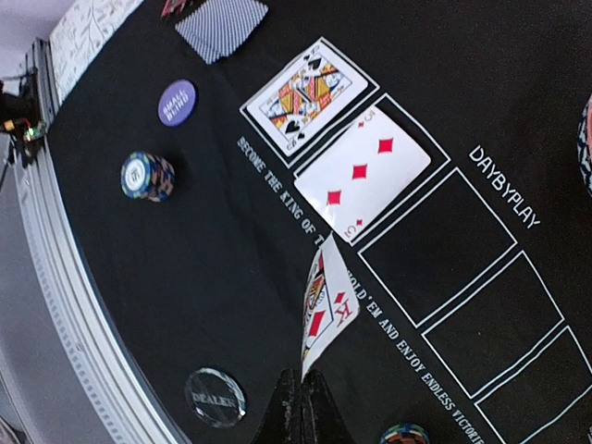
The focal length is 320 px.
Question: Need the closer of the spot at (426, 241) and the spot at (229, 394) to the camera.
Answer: The spot at (426, 241).

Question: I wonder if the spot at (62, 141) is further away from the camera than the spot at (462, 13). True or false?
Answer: True.

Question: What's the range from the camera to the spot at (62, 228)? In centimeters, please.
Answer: 33.6 centimeters.

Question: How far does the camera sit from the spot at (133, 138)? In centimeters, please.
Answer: 29.6 centimeters.

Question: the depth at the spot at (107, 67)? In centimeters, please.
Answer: 32.3 centimeters.

